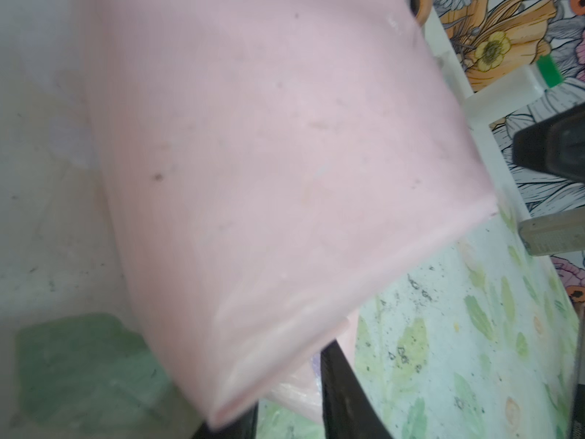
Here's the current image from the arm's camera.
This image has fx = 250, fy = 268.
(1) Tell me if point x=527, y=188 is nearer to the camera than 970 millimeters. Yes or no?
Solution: Yes
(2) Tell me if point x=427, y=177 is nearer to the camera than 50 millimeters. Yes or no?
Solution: No
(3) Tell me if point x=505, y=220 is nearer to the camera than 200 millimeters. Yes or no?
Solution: No
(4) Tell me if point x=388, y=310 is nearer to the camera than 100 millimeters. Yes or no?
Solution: No
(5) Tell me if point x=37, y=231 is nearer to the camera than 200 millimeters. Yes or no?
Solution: Yes
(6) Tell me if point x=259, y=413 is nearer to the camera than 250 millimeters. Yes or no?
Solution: Yes
